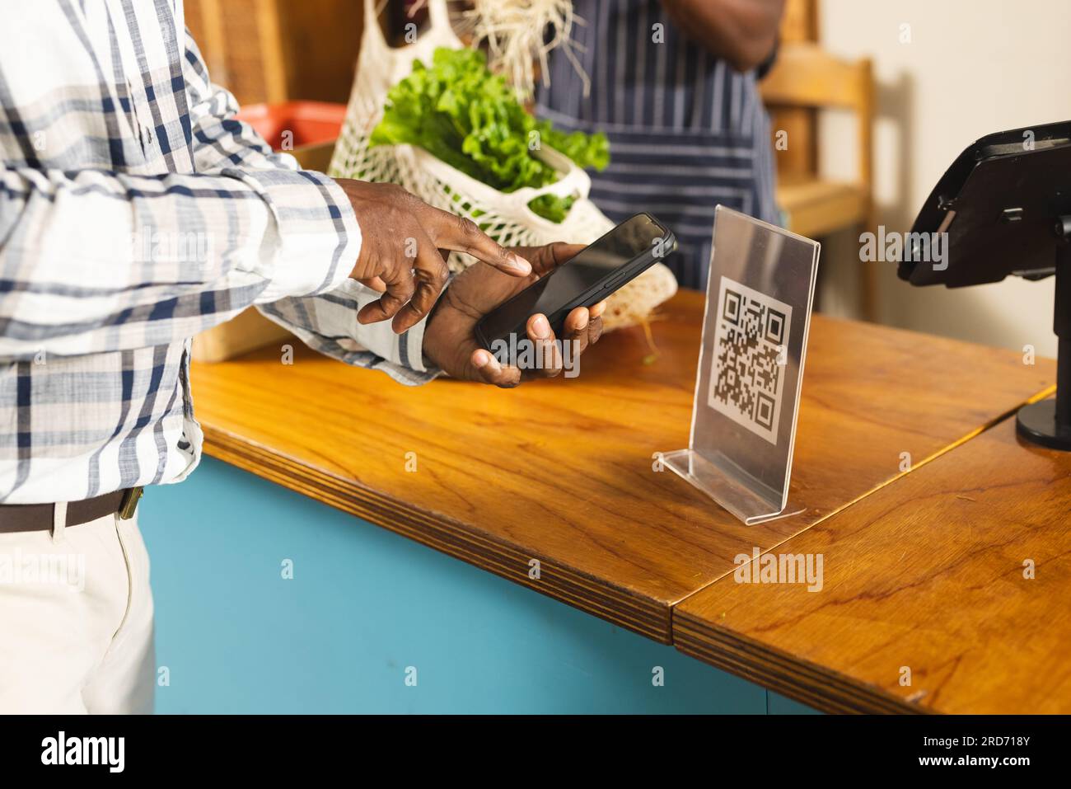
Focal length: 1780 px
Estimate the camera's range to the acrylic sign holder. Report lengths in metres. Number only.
1.20
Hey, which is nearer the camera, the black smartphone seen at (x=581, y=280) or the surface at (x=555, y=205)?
black smartphone seen at (x=581, y=280)
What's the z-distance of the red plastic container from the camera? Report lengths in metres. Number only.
1.84
